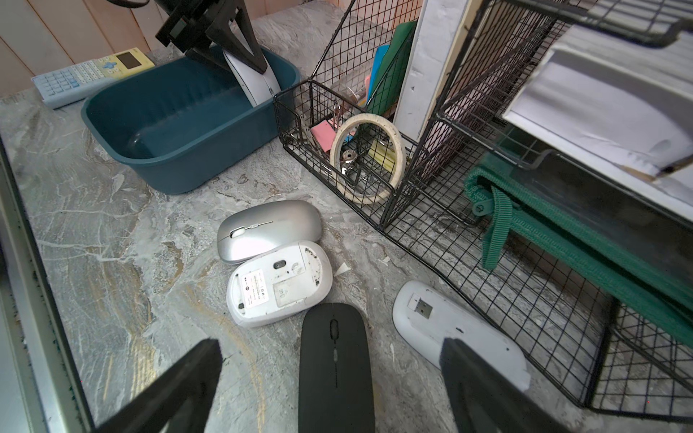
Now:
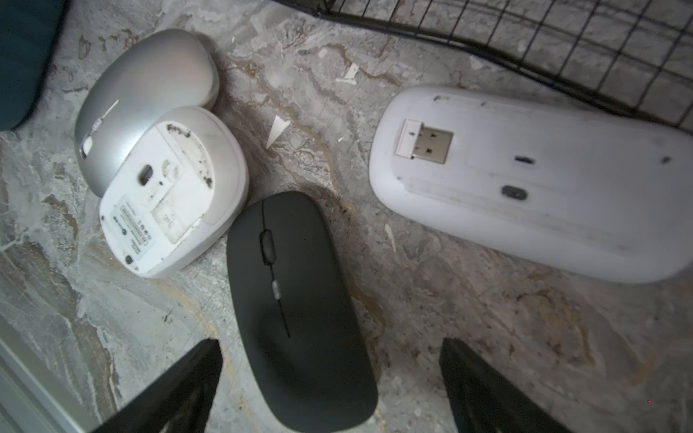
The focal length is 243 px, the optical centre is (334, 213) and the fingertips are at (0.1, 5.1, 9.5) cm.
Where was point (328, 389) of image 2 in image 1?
out of view
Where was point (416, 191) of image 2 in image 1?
[415, 327]
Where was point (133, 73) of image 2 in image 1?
[286, 211]
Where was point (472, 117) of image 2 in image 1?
[440, 304]
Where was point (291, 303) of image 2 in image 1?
[342, 367]
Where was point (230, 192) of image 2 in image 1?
[323, 292]
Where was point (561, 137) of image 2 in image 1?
[472, 326]
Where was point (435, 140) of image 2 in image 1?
[425, 307]
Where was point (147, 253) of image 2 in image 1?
[256, 306]
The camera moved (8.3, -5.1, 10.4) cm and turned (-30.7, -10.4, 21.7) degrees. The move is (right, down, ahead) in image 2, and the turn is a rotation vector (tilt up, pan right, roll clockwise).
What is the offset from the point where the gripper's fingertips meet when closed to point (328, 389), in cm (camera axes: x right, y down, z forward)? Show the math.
In image 1: out of view, so can't triangulate
Estimated depth ≈ 11.2 cm
Right of the camera ≈ -0.2 cm
Down from the camera ≈ 7.6 cm
From the fingertips = (right, down, depth) - fingertips = (-0.2, 7.6, 11.2) - (0.1, 5.1, 9.5) = (-0.3, 2.5, 1.7) cm
Would closing now pinch that exact spot? no
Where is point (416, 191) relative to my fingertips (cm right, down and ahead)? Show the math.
In image 1: (415, 327)
Lens distortion: small
Without the rotation = (415, 327) rotated by (30.7, 10.4, -21.7) degrees = (474, 149)
Disparity in x = 474 - 416 = 58 px
Pixels from centre = 474 - 334 = 140 px
Depth = (focal length × move right - pixels from centre × move ahead) / disparity = (243 × 8.3 - 140 × 10.4) / 58 = (2016.9 - 1456) / 58 = 560.9 / 58 = 9.7 cm
Right of the camera = (x - centre x) × depth / focal length = (416 - 334) × 9.7 / 243 = 3.3 cm
Down from the camera = (y - centre y) × depth / focal length = (191 - 213) × 9.7 / 243 = -0.9 cm
From the fingertips = (right, down, depth) - fingertips = (3.3, -0.9, 9.7) - (0.1, 5.1, 9.5) = (3.2, -6.0, 0.2) cm
Would closing now pinch that exact spot? no
